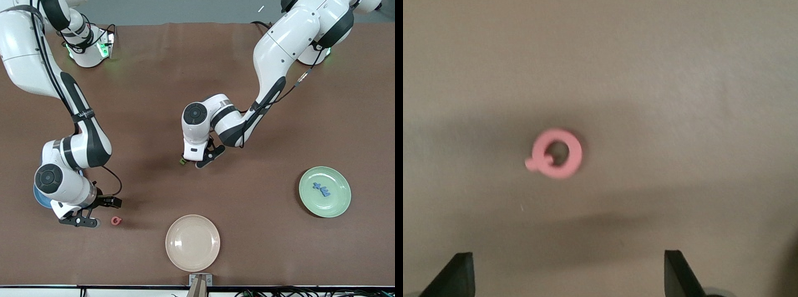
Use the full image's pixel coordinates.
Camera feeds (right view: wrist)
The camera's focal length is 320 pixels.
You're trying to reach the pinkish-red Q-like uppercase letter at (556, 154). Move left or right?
left

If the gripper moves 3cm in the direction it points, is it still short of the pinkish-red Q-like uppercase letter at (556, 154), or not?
yes

